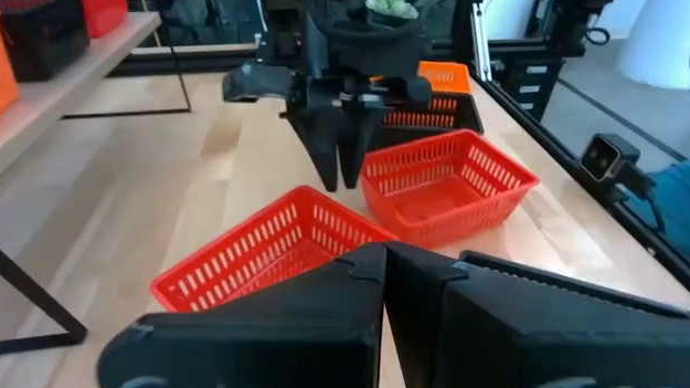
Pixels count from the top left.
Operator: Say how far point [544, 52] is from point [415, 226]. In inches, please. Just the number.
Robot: 25.8
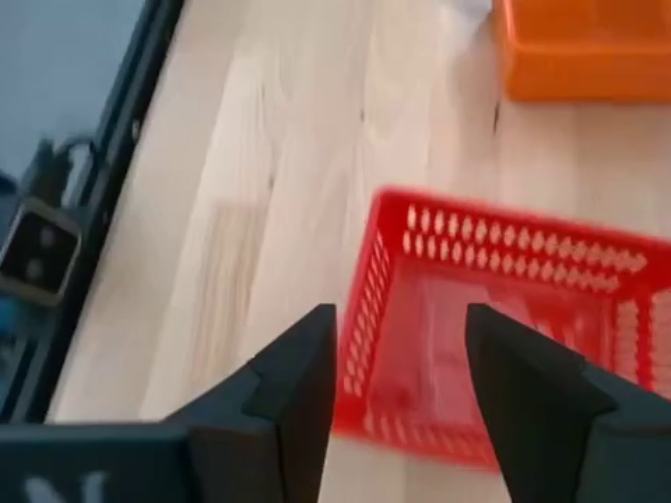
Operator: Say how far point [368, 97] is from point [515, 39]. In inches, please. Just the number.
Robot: 3.8
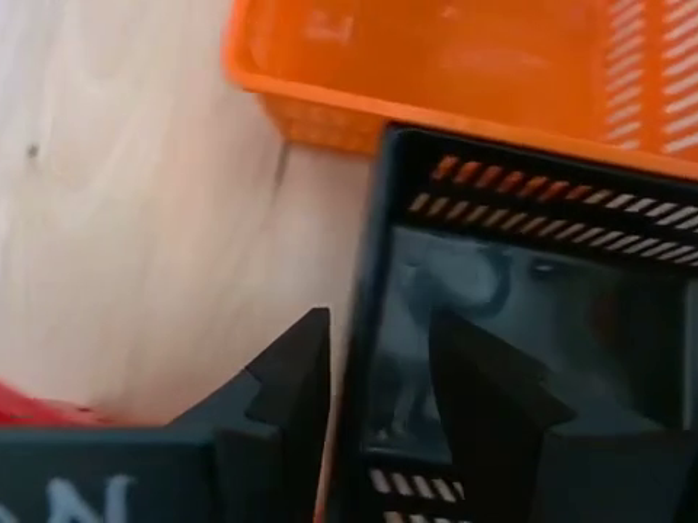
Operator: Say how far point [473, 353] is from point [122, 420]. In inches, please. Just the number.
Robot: 4.7
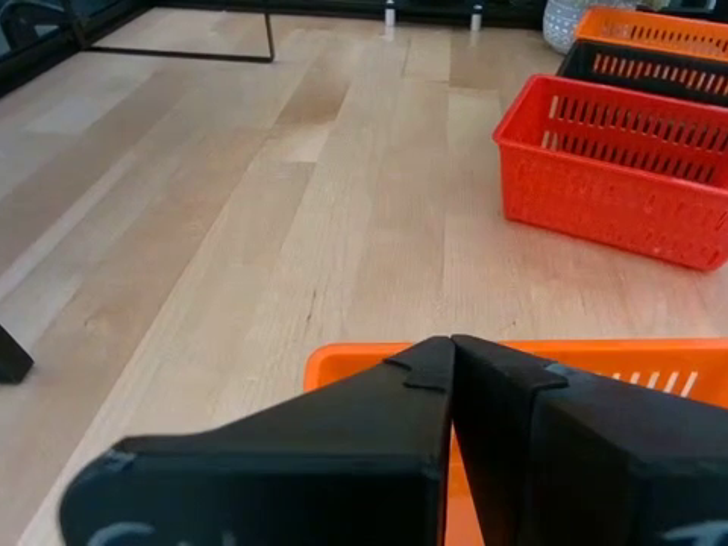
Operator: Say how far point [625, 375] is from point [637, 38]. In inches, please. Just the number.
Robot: 16.2
